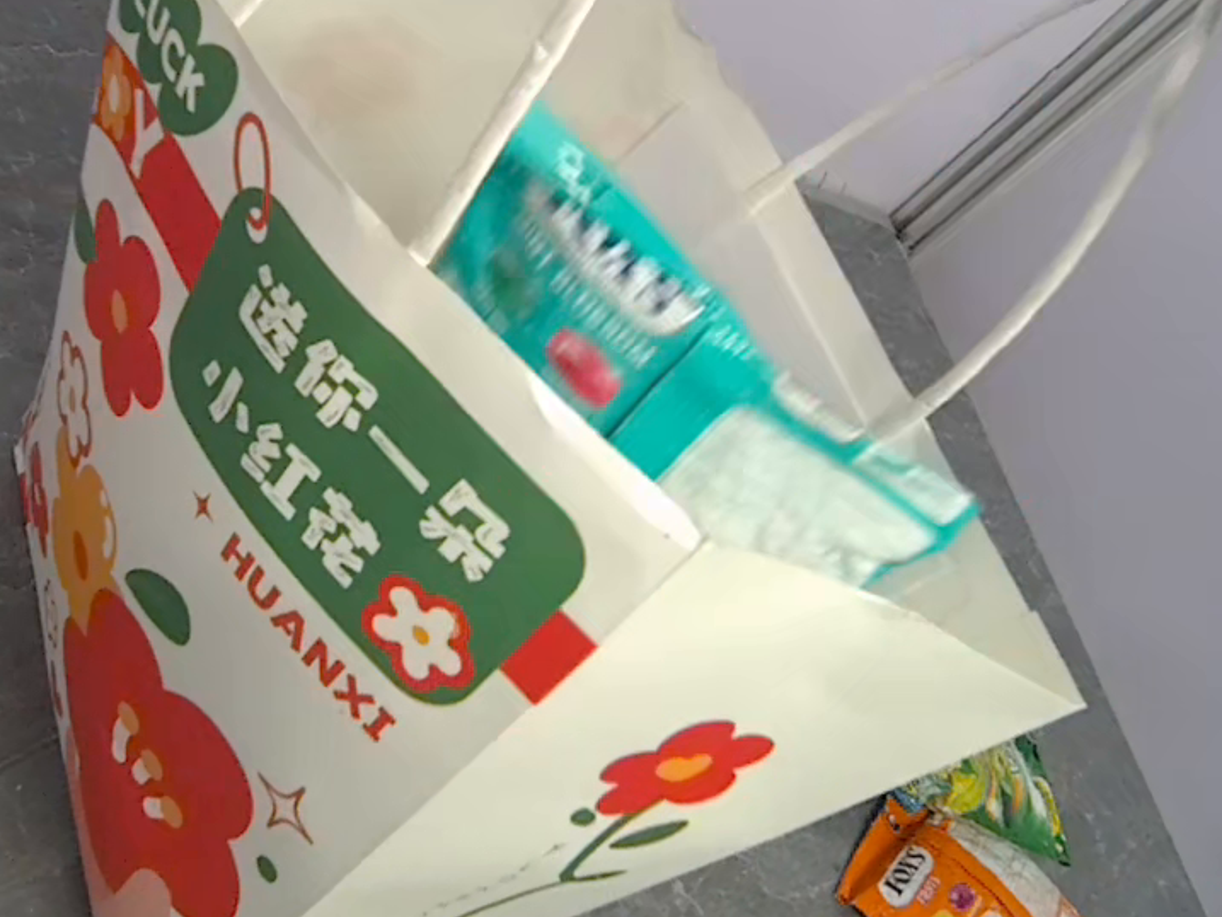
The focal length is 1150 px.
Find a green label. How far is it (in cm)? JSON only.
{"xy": [426, 544], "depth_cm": 21.4}
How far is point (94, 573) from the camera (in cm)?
30.3
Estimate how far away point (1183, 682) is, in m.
0.821
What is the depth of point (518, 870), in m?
0.280
